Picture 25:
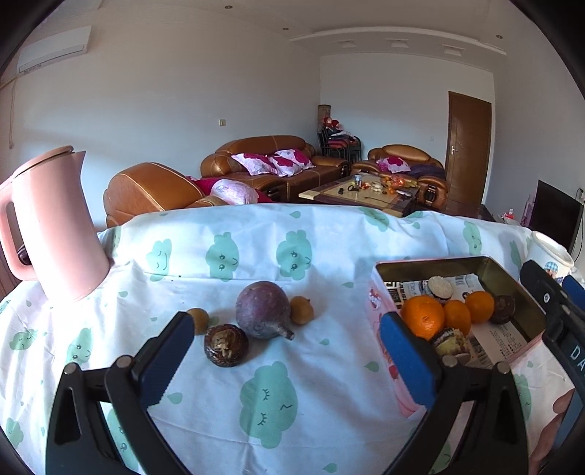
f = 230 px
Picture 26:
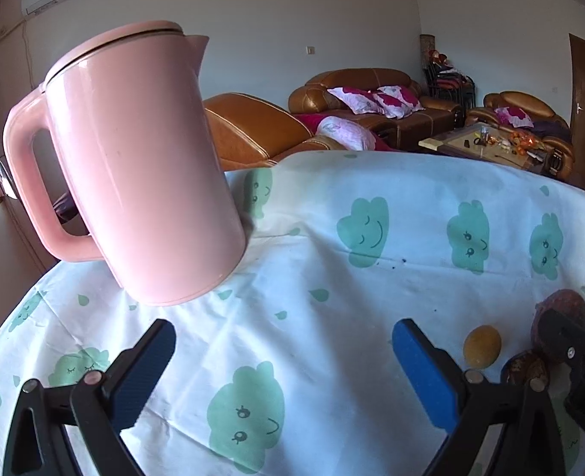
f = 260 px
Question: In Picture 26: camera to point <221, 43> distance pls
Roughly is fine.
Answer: 6 feet

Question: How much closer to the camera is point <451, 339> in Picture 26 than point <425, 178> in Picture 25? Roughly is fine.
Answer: 8 feet

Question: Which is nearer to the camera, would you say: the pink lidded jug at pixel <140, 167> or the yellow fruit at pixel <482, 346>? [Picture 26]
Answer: the yellow fruit

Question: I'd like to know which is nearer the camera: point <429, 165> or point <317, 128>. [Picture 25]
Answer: point <429, 165>

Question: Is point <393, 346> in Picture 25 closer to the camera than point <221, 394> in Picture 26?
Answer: yes

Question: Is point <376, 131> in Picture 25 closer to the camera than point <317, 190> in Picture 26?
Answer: no

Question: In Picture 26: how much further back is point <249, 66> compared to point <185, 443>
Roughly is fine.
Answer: 6 feet

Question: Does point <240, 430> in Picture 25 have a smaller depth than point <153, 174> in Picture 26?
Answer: yes

